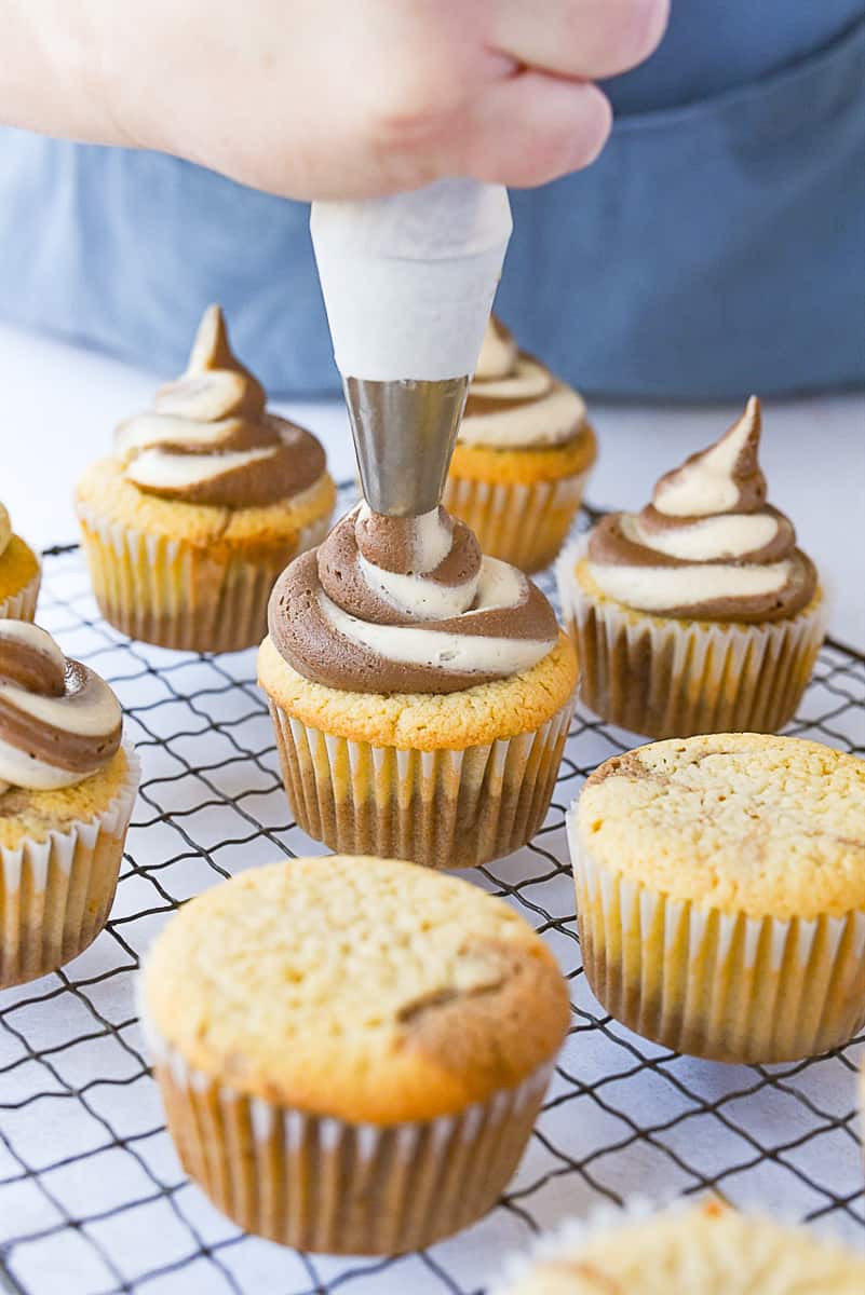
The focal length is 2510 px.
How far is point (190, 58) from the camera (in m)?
0.422
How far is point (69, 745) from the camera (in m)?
0.508
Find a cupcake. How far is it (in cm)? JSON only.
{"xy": [350, 1048], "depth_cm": 43.1}
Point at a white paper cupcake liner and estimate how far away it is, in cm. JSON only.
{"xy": [340, 1161], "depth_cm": 43.5}
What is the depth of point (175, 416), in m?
0.652
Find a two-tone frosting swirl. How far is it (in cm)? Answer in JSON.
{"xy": [405, 608], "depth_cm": 54.5}
